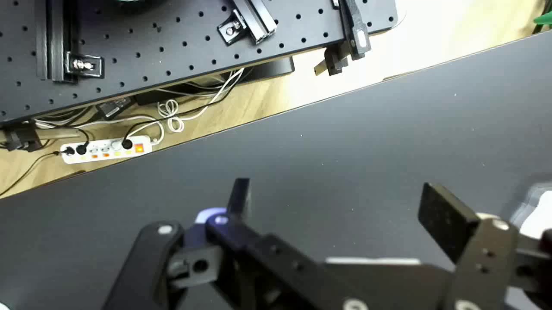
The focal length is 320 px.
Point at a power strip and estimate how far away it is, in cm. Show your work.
Location: (107, 149)
Opposite edges: (61, 154), (152, 144)
Apparent size = √((152 − 61)² + (154 − 144)²) = 92 px
Real size ≈ 34.0 cm
Distance = focal length × real size ÷ apparent size = 320 × 34.0 ÷ 92 = 118.3 cm
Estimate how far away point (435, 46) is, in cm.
135.9
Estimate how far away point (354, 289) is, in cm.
7.4
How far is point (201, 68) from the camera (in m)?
0.425
